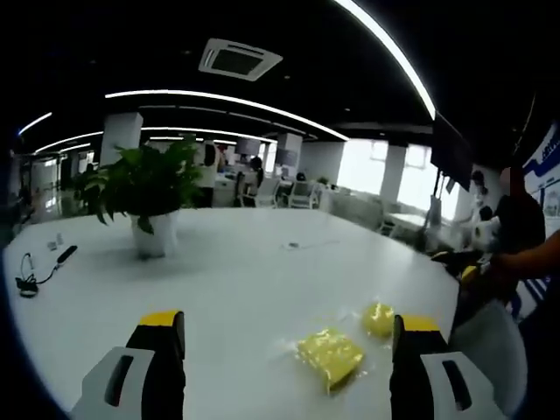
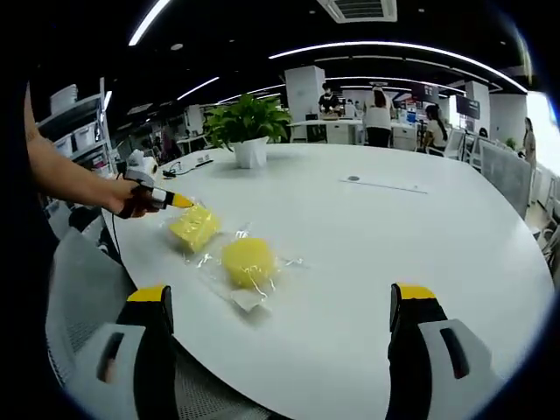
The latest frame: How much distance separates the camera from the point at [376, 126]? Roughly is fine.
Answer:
The depth is 2.1 metres.
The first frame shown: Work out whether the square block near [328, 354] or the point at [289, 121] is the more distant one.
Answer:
The point at [289, 121], it's more distant.
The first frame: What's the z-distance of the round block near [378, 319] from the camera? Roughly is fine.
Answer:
0.3 metres.
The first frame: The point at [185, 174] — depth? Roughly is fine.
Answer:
0.4 metres, roughly.
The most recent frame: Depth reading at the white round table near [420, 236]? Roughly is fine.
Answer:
About 0.3 metres from the camera.
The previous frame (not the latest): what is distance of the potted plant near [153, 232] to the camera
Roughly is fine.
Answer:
Maybe 0.4 metres.
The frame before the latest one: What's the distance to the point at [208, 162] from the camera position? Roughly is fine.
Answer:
Depth: 2.3 metres.
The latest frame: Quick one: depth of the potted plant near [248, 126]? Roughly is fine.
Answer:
Approximately 0.7 metres.
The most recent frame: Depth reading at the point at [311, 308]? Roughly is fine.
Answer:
0.2 metres or so.
